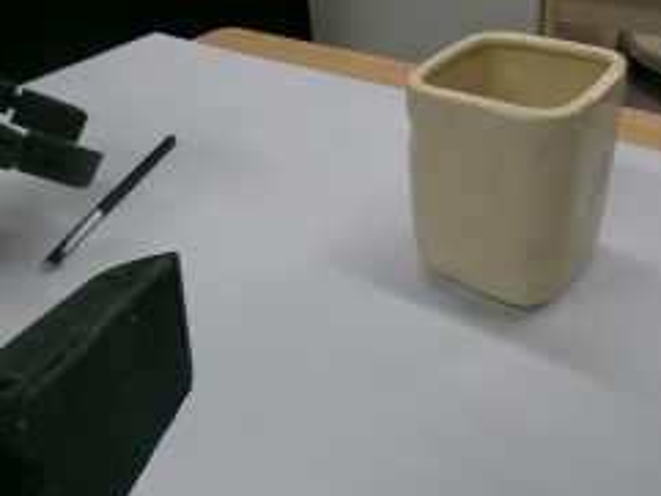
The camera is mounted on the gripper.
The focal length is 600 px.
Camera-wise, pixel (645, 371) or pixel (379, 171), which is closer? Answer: pixel (645, 371)
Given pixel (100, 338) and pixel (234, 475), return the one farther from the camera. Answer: pixel (234, 475)
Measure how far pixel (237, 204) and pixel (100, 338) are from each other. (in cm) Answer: 32.9
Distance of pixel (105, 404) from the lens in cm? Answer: 7.2
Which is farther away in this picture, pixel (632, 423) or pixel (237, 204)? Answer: pixel (237, 204)
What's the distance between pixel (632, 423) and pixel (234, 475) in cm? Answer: 15.9
